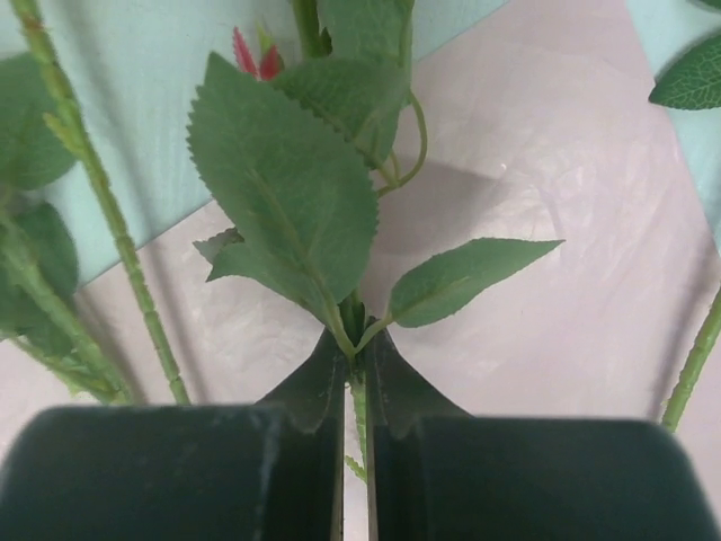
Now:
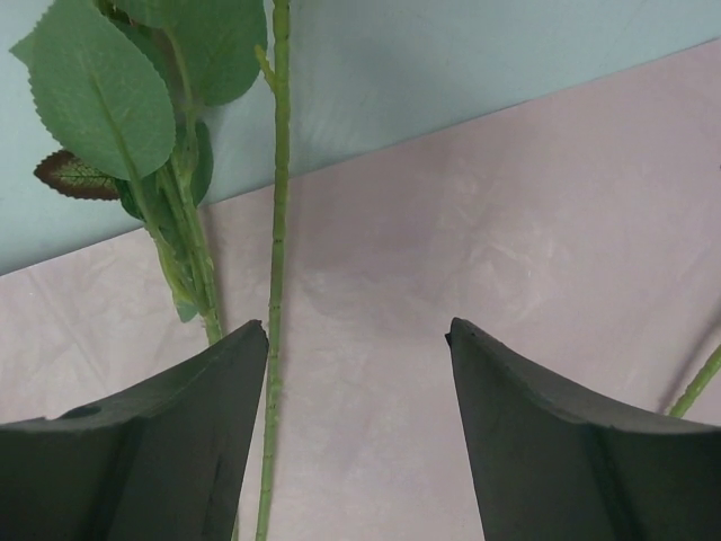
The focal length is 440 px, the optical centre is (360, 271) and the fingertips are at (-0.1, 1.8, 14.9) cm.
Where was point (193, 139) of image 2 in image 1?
[16, 232]
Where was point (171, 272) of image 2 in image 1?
[58, 367]
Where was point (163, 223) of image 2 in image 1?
[31, 322]
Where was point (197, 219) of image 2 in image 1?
[76, 303]
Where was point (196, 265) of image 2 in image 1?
[84, 353]
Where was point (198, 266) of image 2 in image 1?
[86, 353]
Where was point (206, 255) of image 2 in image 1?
[89, 341]
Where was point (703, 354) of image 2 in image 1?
[693, 328]
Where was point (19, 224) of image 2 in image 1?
out of view
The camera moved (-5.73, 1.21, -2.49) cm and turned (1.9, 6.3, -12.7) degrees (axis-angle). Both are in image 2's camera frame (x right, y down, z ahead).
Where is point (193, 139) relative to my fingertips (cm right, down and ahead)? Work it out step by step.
Same point in image 1: (16, 232)
Lens distortion: small
Corrected for the turn = (16, 232) rotated by (-1.9, -6.3, 12.7) degrees = (-49, 156)
Shift in x = -49 − 193 = -242 px
Pixels from centre = -49 − 360 = -409 px
Depth = (focal length × move right − pixels from centre × move ahead) / shift = (440 × (-5.73) − (-409) × (-2.49)) / (-242) = (-2521.2 − 1018.41) / (-242) = -3539.61 / (-242) = 14.6 cm
Right of the camera = (x − centre x) × depth / focal length = (193 − 360) × 14.6 / 440 = -5.5 cm
Down from the camera = (y − centre y) × depth / focal length = (139 − 271) × 14.6 / 440 = -4.4 cm
Offset = (right, down, depth) − fingertips = (-5.5, -4.4, 14.6) − (-0.1, 1.8, 14.9) = (-5.4, -6.2, -0.3) cm
Between the fingers? no
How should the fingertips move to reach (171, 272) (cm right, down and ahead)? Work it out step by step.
Same point in image 1: (58, 367)
Lens distortion: small
Corrected for the turn = (58, 367) rotated by (-1.9, -6.3, 12.7) degrees = (-38, 310)
Shift in x = -38 − 171 = -209 px
Pixels from centre = -38 − 360 = -398 px
Depth = (focal length × move right − pixels from centre × move ahead) / shift = (440 × (-5.73) − (-398) × (-2.49)) / (-209) = (-2521.2 − 991.02) / (-209) = -3512.22 / (-209) = 16.8 cm
Right of the camera = (x − centre x) × depth / focal length = (171 − 360) × 16.8 / 440 = -7.2 cm
Down from the camera = (y − centre y) × depth / focal length = (272 − 271) × 16.8 / 440 = 0.0 cm
Offset = (right, down, depth) − fingertips = (-7.2, 0.0, 16.8) − (-0.1, 1.8, 14.9) = (-7.1, -1.8, 1.9) cm
Between the fingers? no
